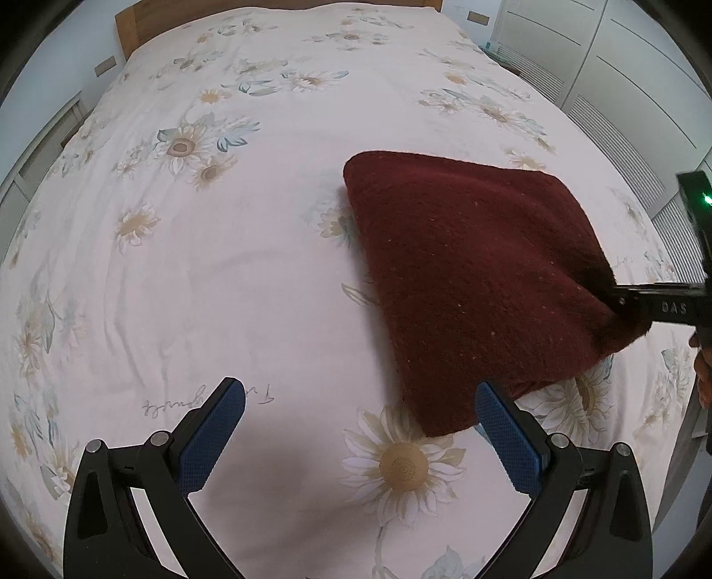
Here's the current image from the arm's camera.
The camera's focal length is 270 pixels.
| further back: point (192, 369) or point (239, 124) | point (239, 124) |
| z offset point (447, 380) from point (501, 428) | 7.2 centimetres |
| point (501, 428) / point (447, 380) distance | 7.2 centimetres |
| point (476, 261) vs point (140, 170) nearer camera | point (476, 261) |
| point (442, 158) distance from lens | 22.6 centimetres |
